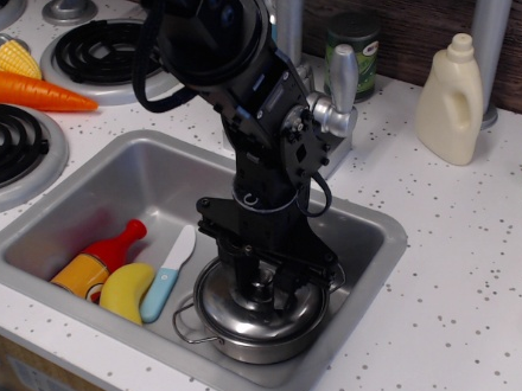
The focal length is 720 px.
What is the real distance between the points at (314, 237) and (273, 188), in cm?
6.7
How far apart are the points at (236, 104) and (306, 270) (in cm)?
16.3
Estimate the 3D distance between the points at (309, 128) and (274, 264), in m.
0.125
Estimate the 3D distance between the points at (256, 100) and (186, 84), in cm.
4.8
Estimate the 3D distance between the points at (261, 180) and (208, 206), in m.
0.079
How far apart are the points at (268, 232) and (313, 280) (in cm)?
5.0
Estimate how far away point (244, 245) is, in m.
0.490
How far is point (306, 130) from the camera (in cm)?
39.0
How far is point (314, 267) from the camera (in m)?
0.479
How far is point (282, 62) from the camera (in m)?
0.345
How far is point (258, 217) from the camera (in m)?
0.445
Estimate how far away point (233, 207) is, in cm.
48.3
